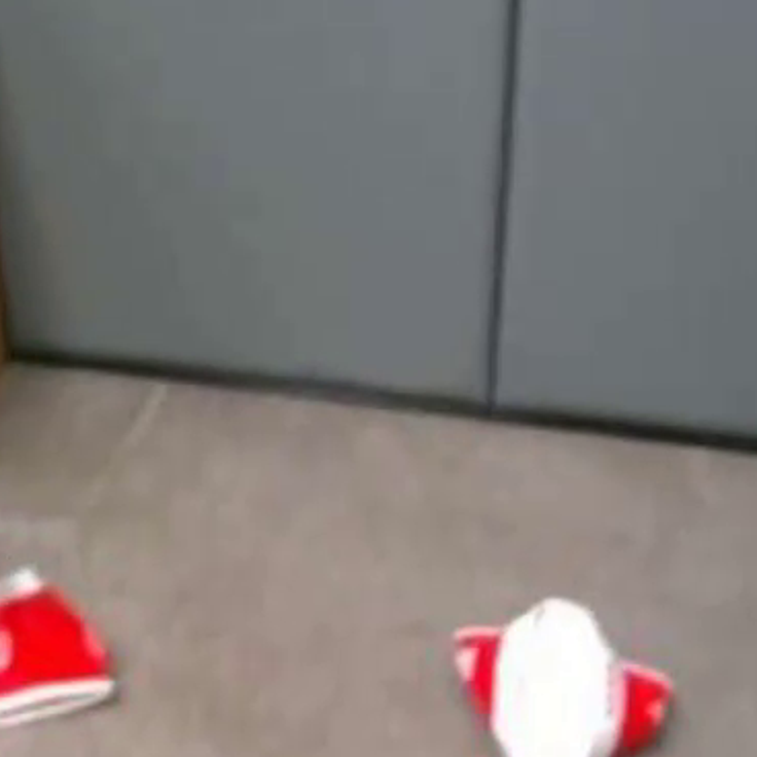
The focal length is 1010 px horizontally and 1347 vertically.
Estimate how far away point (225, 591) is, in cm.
83.9
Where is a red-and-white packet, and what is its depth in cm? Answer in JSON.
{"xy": [570, 710], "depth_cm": 68.7}
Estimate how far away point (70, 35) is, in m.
0.985
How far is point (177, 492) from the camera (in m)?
0.947
